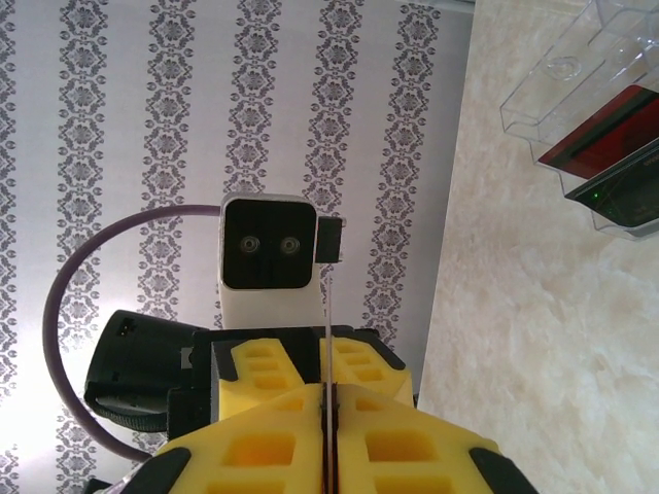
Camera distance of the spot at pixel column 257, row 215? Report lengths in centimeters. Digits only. 18.0
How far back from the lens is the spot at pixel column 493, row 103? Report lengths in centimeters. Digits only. 53.4
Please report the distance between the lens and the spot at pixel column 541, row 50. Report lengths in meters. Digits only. 0.435
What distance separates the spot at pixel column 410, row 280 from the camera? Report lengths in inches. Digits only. 29.4
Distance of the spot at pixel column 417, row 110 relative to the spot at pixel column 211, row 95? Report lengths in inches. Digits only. 13.8
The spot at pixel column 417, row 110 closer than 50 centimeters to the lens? No.
